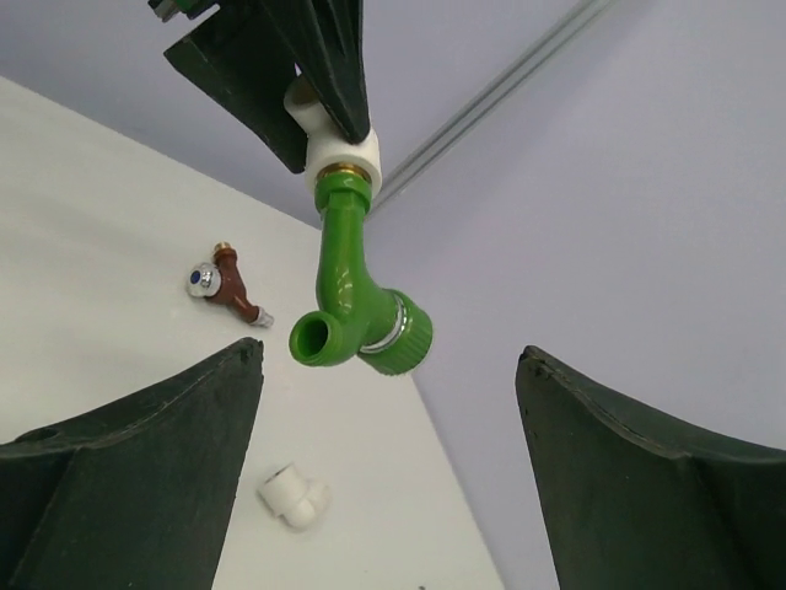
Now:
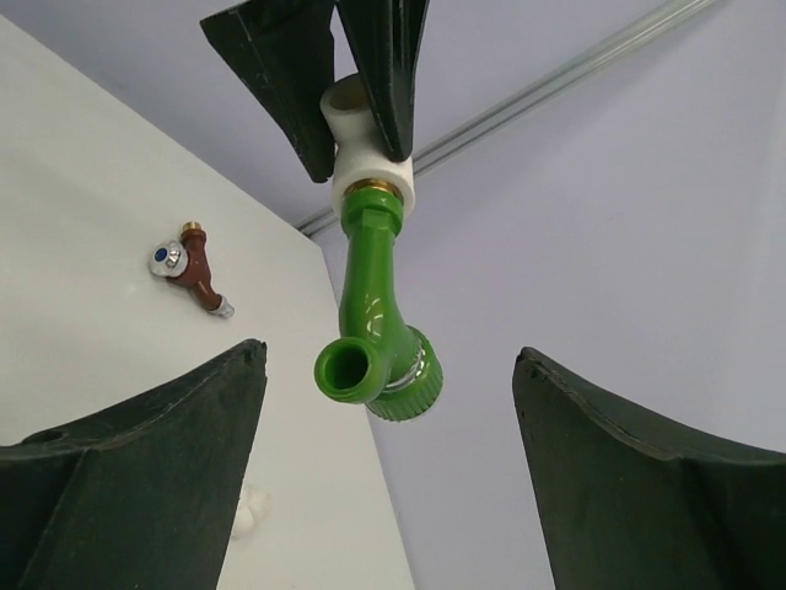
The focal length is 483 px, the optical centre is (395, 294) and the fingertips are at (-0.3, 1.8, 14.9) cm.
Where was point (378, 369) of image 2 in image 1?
[341, 333]
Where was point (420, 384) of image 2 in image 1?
[405, 338]
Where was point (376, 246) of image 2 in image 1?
[344, 225]
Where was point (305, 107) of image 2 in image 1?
[268, 109]
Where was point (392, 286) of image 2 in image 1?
[363, 258]
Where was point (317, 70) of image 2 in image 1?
[277, 73]
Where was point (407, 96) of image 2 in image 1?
[355, 82]
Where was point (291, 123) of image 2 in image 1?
[260, 126]
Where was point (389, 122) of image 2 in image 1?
[339, 109]
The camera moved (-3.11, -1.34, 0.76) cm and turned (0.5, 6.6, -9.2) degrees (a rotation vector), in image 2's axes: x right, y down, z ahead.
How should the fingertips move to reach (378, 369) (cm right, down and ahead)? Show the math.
Same point in image 1: (341, 333)
Lens distortion: small
Corrected for the turn = (341, 333) rotated by (-0.5, -6.6, 9.2) degrees = (278, 324)
Disparity in x = 278 - 378 = -100 px
Pixels from centre = 278 - 395 = -117 px
Depth = (focal length * move right - pixels from centre * move ahead) / disparity = (483 * (-3.11) - (-117) * 0.76) / (-100) = (-1502.13 - (-88.92)) / (-100) = -1413.21 / (-100) = 14.1 cm
Right of the camera = (x - centre x) * depth / focal length = (378 - 395) * 14.1 / 483 = -0.5 cm
Down from the camera = (y - centre y) * depth / focal length = (369 - 294) * 14.1 / 483 = 2.2 cm
Offset = (right, down, depth) - fingertips = (-0.5, 2.2, 14.1) - (-0.3, 1.8, 14.9) = (-0.2, 0.4, -0.8) cm
Would the fingertips close on that exact spot? yes
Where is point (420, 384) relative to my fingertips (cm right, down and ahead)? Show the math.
Same point in image 1: (405, 338)
Lens distortion: small
Corrected for the turn = (405, 338) rotated by (-0.5, -6.6, 9.2) degrees = (342, 339)
Disparity in x = 342 - 420 = -78 px
Pixels from centre = 342 - 395 = -53 px
Depth = (focal length * move right - pixels from centre * move ahead) / disparity = (483 * (-3.11) - (-53) * 0.76) / (-78) = (-1502.13 - (-40.28)) / (-78) = -1461.85 / (-78) = 18.7 cm
Right of the camera = (x - centre x) * depth / focal length = (420 - 395) * 18.7 / 483 = 1.0 cm
Down from the camera = (y - centre y) * depth / focal length = (384 - 294) * 18.7 / 483 = 3.5 cm
Offset = (right, down, depth) - fingertips = (1.0, 3.5, 18.7) - (-0.3, 1.8, 14.9) = (1.3, 1.7, 3.8) cm
Would the fingertips close on that exact spot? no
